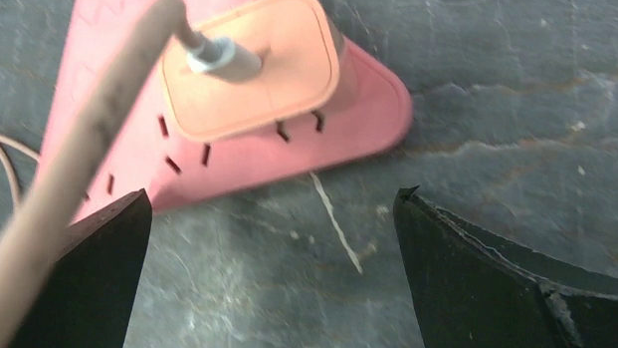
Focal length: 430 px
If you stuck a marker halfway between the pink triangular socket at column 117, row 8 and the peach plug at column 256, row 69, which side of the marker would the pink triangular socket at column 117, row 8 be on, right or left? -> Left.
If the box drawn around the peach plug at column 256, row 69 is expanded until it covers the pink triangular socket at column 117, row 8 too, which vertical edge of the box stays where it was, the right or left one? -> Right.
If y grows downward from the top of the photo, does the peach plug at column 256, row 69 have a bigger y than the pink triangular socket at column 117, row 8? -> Yes.
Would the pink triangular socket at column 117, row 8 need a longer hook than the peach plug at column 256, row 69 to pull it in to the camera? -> Yes.
